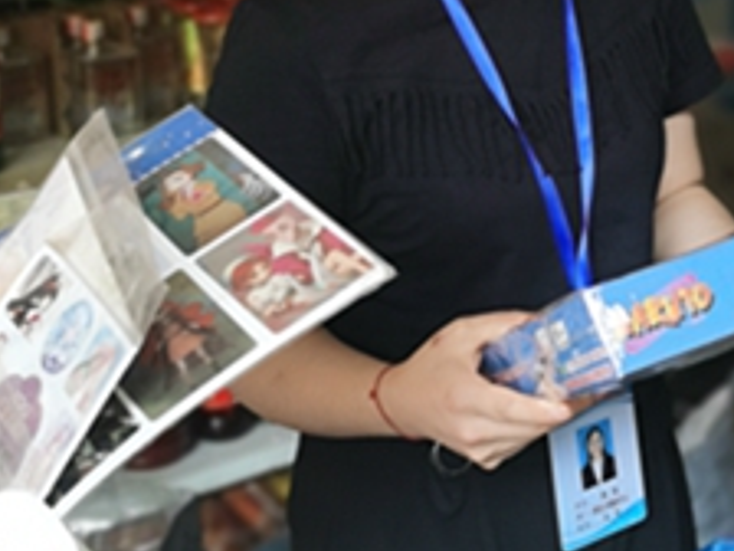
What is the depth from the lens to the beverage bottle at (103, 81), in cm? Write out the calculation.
Edge pixels: (106, 15), (117, 132)
Real size parallel to the image plane ≈ 13.5 cm
Size in the image = sqrt((117 - 106)^2 + (132 - 15)^2) = 118 px
Focal length ≈ 1630 px
Depth = focal length * real size / size in the image = 1630 * 13.5 / 118 = 186.5 cm
